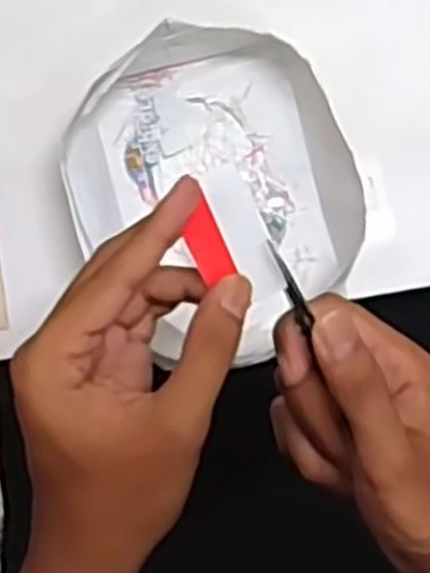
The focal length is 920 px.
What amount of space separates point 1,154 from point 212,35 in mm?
152

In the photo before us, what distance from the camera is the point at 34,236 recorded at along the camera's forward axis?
1.865ft

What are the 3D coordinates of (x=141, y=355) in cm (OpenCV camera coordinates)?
(-3.2, 2.9, 40.9)

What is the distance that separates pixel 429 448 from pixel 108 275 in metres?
0.15

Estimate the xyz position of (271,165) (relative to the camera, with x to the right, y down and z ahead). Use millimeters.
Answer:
(35, -74, 559)

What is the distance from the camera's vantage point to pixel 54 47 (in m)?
0.57

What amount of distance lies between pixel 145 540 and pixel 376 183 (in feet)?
0.92

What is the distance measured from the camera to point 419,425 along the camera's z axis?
38.8cm

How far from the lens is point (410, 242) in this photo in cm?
55.9

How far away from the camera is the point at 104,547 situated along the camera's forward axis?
1.198ft

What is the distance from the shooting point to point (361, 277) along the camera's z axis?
55.5cm

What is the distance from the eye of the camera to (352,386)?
1.230 ft

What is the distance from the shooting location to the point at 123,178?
558mm

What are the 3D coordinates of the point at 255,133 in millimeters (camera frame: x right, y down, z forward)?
(25, -94, 559)

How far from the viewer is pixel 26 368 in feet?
1.18
